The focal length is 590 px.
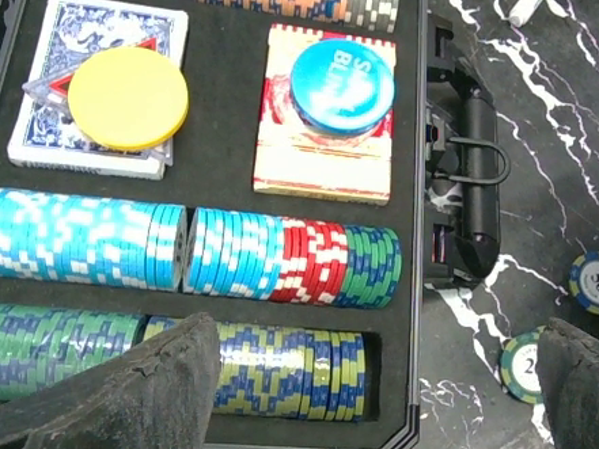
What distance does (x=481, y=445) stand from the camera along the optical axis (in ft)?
0.986

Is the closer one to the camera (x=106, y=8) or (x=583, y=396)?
(x=583, y=396)

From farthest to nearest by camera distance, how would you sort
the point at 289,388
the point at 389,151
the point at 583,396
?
1. the point at 389,151
2. the point at 289,388
3. the point at 583,396

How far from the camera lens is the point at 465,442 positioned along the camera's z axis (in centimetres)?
30.0

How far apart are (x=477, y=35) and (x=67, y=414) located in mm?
377

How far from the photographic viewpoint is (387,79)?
0.937 ft

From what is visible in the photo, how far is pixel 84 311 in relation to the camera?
259 millimetres

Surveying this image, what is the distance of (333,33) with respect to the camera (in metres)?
0.314

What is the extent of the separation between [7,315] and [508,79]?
12.50 inches

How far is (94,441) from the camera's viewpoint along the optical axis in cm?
8.9

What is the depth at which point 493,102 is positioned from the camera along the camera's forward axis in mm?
354

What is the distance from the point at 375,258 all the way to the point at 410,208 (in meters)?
0.041

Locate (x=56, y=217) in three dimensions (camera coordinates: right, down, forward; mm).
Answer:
(-99, -2, 261)

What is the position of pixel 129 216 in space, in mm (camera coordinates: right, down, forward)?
(-71, -3, 263)

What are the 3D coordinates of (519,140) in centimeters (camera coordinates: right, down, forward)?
(14.2, -5.5, 36.8)

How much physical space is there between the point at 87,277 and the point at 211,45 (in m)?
0.131

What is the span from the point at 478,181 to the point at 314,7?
0.423 feet

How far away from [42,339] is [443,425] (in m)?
0.197

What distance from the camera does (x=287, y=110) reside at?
0.959 feet

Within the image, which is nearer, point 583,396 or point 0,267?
point 583,396

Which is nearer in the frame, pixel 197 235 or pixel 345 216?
pixel 197 235

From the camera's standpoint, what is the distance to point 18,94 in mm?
298

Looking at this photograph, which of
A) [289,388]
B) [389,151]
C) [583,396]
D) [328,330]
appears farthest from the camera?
[389,151]
